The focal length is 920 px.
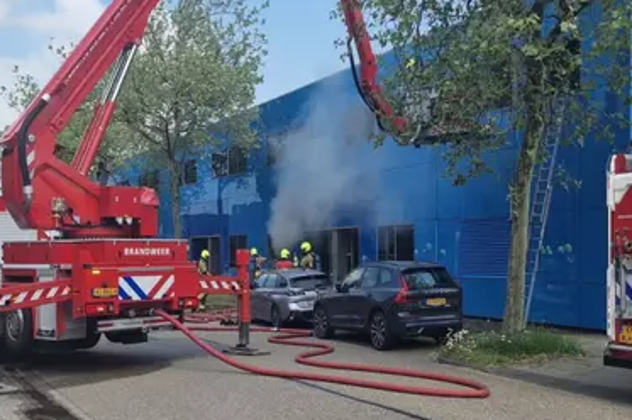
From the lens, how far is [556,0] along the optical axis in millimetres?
13700

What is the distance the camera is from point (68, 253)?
1296 cm

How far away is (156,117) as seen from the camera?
29.6m

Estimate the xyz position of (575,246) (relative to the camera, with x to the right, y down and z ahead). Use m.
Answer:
(5.13, 0.72, 18.08)

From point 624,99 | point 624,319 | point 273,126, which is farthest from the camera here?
point 273,126

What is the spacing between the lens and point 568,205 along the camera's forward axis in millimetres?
18287

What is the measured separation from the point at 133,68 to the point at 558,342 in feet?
61.7

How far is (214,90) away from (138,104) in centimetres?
248

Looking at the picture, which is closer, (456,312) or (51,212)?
(51,212)

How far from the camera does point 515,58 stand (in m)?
13.7

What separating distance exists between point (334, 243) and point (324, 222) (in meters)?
0.83

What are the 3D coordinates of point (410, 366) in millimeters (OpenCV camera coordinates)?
(1416, 2338, 13607)

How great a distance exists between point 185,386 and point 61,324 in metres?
2.40

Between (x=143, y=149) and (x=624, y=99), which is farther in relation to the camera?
(x=143, y=149)

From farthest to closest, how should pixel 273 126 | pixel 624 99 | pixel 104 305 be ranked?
pixel 273 126, pixel 624 99, pixel 104 305

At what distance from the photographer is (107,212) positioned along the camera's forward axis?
14.3 metres

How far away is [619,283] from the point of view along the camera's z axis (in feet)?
34.8

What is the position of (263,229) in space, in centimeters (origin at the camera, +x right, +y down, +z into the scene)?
(-179, 67, 3151)

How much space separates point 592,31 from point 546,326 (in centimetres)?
734

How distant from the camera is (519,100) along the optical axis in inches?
560

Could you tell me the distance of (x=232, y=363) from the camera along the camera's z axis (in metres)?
12.6

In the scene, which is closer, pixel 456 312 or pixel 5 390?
pixel 5 390

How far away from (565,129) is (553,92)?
15.0ft
